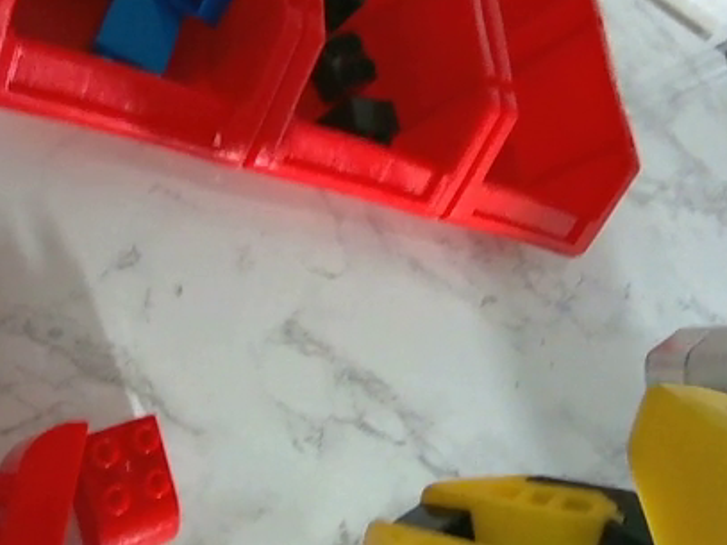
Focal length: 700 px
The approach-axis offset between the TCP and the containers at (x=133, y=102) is twenty centimetres.
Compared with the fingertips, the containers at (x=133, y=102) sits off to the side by six centimetres to the left.
